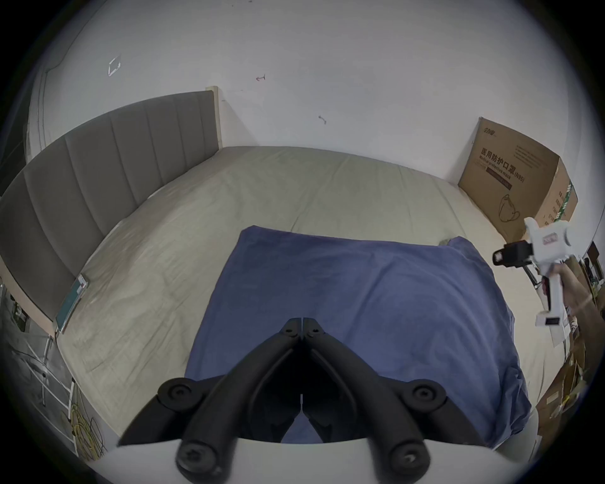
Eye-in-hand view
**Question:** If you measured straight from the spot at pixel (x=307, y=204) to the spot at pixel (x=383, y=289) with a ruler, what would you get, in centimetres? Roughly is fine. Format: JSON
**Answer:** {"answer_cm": 27}

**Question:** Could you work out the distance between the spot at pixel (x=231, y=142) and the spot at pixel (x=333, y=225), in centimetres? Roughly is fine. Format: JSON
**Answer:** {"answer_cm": 89}

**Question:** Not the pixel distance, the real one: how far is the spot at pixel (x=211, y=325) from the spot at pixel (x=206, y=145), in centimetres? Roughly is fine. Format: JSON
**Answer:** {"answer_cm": 87}

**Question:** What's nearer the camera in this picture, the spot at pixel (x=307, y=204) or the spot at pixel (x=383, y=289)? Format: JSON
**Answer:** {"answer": "spot at pixel (x=383, y=289)"}

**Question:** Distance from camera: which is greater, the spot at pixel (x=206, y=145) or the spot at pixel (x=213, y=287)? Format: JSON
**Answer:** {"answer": "spot at pixel (x=206, y=145)"}

